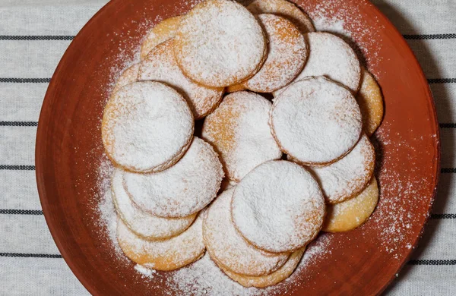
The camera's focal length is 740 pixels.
Judging from the image, the round cookie near (178, 184) is about 6.2 cm long.
The distance between the lens and the round cookie near (178, 184) is 48.5 cm.
